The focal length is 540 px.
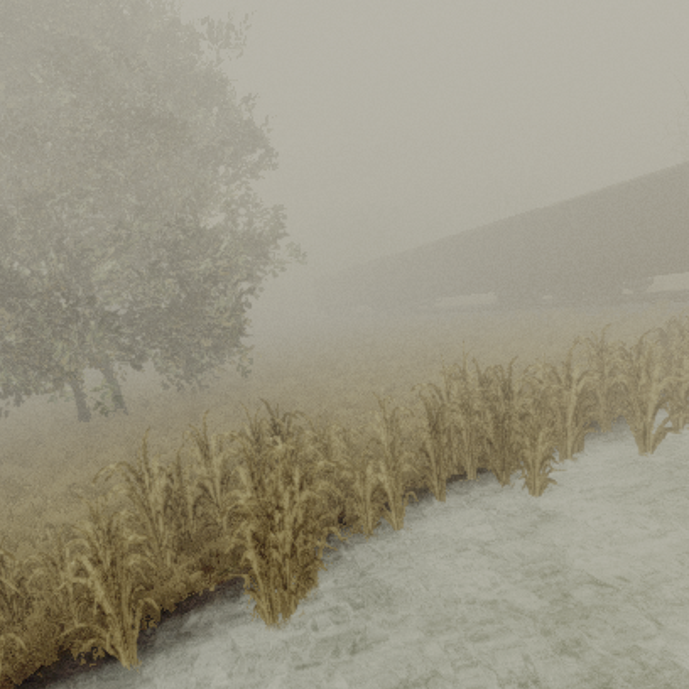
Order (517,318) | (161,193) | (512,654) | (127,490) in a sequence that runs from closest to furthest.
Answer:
(512,654) → (127,490) → (161,193) → (517,318)

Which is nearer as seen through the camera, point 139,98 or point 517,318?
point 139,98

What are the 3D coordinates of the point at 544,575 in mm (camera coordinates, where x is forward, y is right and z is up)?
(6392, 2349, -2741)

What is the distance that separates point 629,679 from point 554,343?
14987 mm

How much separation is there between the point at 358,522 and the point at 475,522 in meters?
1.70

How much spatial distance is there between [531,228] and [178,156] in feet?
59.8

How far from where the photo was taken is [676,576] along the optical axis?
611 cm

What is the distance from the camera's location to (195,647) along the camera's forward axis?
571 centimetres

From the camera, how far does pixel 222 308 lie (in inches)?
651

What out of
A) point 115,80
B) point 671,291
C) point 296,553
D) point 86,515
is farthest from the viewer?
point 671,291

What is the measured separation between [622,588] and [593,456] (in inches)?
146

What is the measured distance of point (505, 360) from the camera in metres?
16.5

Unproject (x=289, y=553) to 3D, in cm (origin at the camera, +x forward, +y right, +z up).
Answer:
(587, -62, -234)

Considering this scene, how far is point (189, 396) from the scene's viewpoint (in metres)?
20.1

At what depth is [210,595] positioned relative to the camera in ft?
21.8

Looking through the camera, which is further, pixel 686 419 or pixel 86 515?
pixel 686 419

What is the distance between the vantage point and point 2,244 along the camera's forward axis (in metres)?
15.6

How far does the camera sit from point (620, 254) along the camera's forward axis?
75.3 ft

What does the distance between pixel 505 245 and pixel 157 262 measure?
65.1 feet

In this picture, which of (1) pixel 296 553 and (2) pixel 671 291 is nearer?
(1) pixel 296 553

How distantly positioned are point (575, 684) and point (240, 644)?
10.9 feet

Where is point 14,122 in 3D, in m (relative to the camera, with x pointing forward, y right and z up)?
(15.03, -9.30, 6.20)
